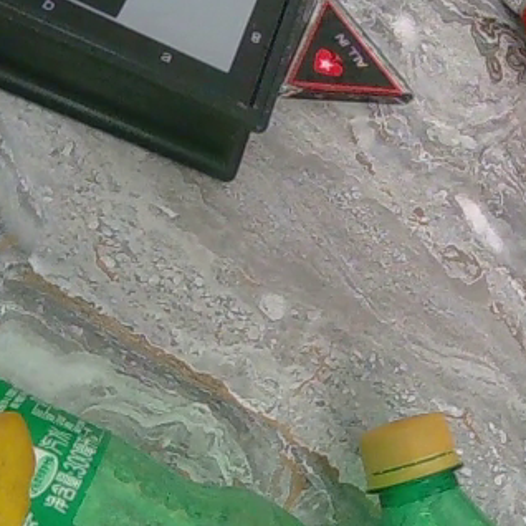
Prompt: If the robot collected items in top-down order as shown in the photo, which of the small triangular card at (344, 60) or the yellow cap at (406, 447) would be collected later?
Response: the yellow cap

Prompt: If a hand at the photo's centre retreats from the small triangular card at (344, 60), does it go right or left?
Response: left

